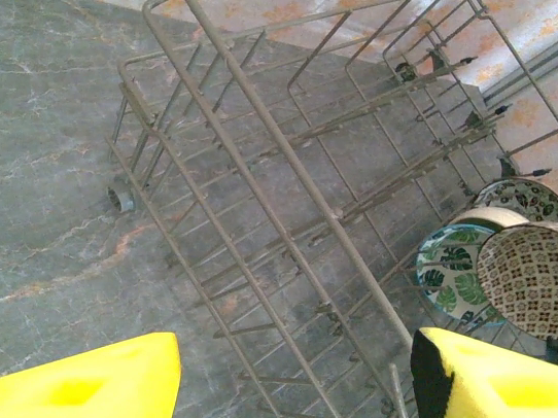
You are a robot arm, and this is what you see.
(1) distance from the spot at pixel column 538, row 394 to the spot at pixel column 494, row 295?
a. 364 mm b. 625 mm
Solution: a. 364 mm
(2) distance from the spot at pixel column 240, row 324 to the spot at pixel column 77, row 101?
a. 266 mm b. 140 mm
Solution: a. 266 mm
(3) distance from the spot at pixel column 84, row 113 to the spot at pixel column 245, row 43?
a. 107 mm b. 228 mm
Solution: b. 228 mm
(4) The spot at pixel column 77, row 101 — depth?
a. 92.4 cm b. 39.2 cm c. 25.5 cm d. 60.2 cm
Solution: b. 39.2 cm
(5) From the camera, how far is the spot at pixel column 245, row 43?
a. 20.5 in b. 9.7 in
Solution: a. 20.5 in
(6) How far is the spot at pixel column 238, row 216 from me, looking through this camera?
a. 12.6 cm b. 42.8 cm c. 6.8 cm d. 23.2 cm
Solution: b. 42.8 cm
